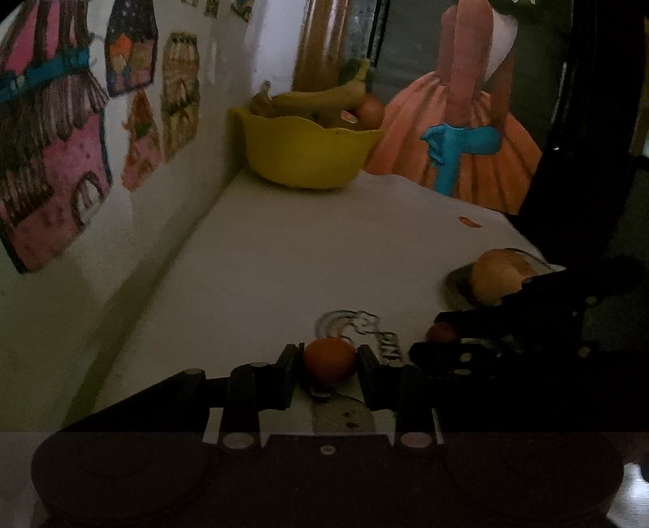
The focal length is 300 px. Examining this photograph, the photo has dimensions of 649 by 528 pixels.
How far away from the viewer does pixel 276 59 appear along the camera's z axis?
0.415 metres

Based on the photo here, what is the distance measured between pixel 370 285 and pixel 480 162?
2.425 feet

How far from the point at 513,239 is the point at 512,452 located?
0.473m

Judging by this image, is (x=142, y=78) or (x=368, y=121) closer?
(x=142, y=78)

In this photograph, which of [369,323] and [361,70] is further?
[361,70]

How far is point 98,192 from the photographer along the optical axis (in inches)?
4.42

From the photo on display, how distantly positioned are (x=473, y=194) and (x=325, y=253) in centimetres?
73.9

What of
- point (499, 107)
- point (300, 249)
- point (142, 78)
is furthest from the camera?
point (499, 107)

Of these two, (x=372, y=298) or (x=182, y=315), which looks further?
(x=372, y=298)

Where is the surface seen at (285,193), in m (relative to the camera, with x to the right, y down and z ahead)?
(-0.053, -0.110, 0.379)

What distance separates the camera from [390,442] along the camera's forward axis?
59 millimetres

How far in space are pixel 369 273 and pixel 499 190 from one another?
791 millimetres

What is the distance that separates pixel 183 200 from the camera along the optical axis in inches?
9.38

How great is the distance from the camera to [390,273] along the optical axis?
0.270 meters

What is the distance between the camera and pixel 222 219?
0.968 feet

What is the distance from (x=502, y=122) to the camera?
68.1 cm

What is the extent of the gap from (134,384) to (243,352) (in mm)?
67

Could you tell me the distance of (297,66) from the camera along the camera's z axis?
42.1 cm

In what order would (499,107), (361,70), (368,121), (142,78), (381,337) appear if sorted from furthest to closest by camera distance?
(499,107)
(368,121)
(361,70)
(381,337)
(142,78)

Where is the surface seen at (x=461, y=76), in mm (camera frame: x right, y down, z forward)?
(353, -531, 606)

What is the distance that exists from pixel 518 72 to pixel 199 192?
0.897 m

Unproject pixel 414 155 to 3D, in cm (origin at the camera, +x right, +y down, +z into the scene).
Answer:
(23.4, -33.0, 74.3)

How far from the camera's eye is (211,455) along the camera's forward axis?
0.168ft
